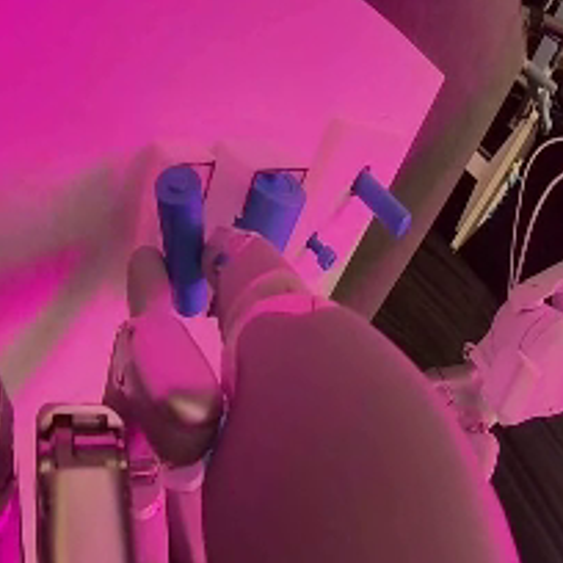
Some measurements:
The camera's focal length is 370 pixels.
1. does the spot at <67, 362> sit closer to the lens than the spot at <106, 205> does
Return JSON.
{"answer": false}
2. Guess how far the spot at <139, 15> is from the lens. Give it in millimetres. Roughly is fine. Return JSON.
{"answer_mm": 91}
3. What distance is the spot at <332, 114> from the camera at in millimetres? Roughly is fine. Return JSON.
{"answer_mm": 198}
